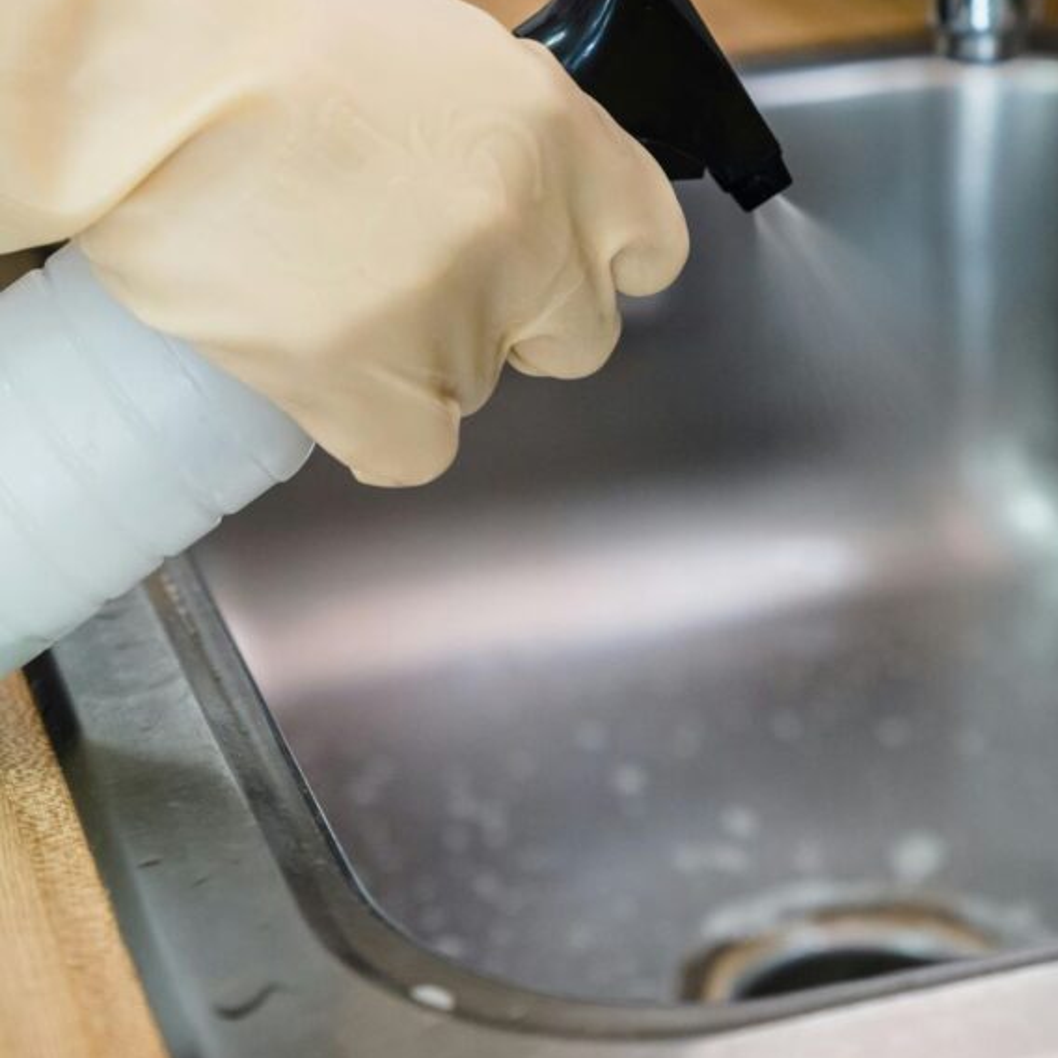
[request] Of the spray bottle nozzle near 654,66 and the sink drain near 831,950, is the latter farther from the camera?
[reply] Yes.
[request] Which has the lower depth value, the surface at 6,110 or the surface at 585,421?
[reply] The surface at 6,110.
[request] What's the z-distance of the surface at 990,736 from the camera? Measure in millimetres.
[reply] Around 1205 millimetres.
